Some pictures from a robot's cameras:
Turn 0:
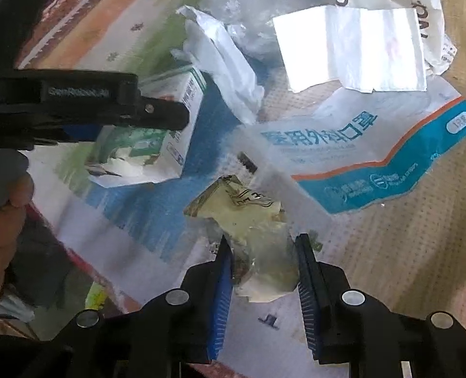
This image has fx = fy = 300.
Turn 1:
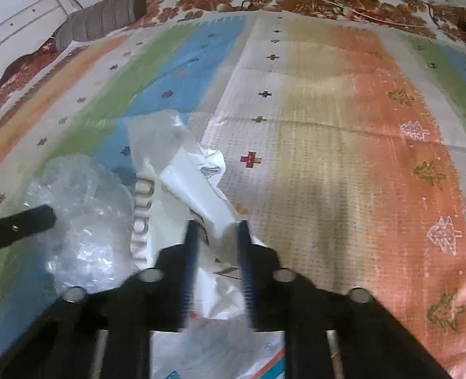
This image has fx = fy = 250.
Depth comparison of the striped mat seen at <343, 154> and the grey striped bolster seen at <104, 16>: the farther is the grey striped bolster.
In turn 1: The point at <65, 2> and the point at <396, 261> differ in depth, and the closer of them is the point at <396, 261>.
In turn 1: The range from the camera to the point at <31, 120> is 0.382 metres.
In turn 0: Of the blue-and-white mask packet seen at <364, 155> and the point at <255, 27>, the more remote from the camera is the point at <255, 27>.
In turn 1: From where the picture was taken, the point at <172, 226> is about 0.145 metres away.
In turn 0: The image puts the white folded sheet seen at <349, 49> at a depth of 0.186 metres.
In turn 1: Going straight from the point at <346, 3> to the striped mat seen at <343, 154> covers 0.612 metres.
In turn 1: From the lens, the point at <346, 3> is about 0.528 metres away.
